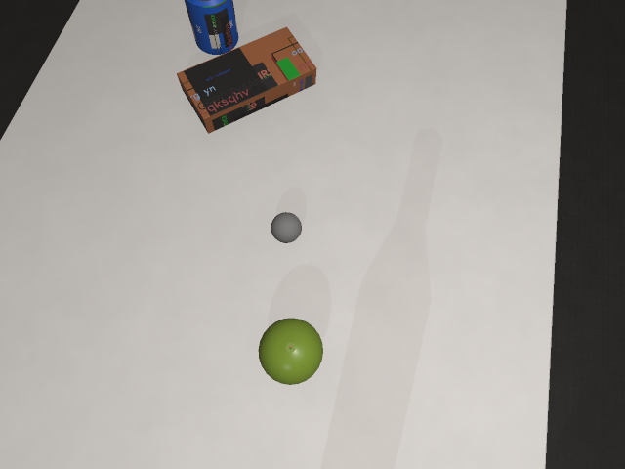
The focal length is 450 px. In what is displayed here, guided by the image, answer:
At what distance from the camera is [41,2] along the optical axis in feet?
5.013

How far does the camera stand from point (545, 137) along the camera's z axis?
0.662 metres

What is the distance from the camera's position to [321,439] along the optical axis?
50.8 centimetres

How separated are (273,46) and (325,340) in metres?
0.427

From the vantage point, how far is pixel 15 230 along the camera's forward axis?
22.90 inches

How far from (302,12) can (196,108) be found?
26.1cm

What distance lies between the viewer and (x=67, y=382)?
51.9cm

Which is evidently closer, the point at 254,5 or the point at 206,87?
the point at 206,87

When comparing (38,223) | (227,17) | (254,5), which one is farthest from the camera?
(254,5)

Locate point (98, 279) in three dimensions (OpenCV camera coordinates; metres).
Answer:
(-0.271, 0.057, 0.563)

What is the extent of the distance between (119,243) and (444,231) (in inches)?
16.97

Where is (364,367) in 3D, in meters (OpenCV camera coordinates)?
(0.063, 0.161, 0.538)

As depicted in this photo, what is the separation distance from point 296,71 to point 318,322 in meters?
0.356

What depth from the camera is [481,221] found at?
2.003 ft

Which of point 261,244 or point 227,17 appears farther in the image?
point 227,17

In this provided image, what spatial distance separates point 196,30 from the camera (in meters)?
0.650

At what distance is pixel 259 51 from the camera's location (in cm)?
65.2

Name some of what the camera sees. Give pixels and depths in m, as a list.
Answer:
- ball (286, 228): 0.556 m
- box (247, 79): 0.634 m
